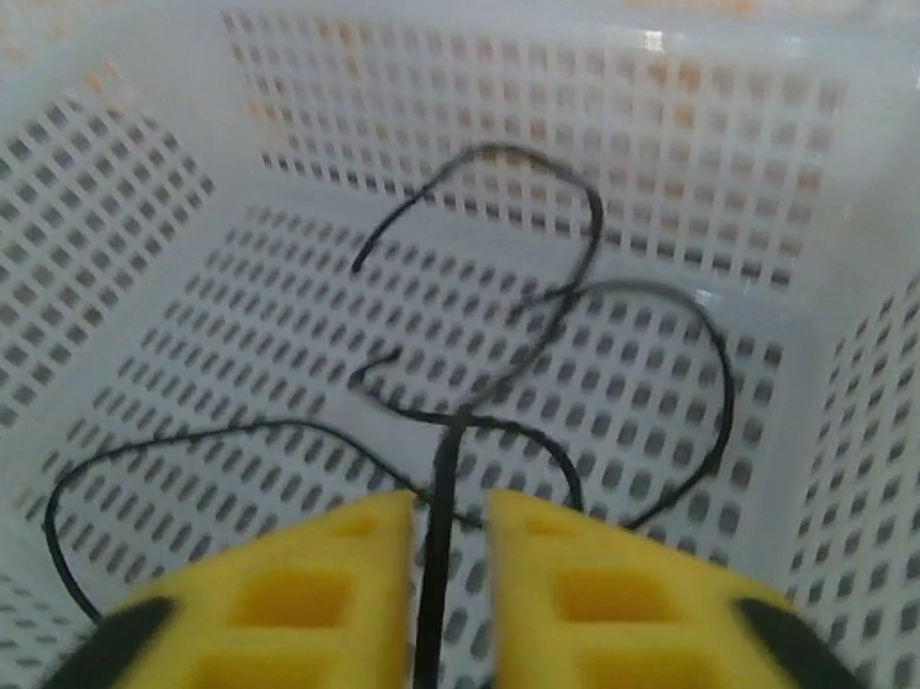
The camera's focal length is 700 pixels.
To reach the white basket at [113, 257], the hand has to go left.
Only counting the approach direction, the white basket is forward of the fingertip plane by 0.211 m.
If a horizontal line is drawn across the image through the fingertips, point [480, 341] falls above it.
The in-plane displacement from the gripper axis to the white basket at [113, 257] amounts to 0.151 m to the left and 0.061 m down.
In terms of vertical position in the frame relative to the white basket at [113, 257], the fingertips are further down.
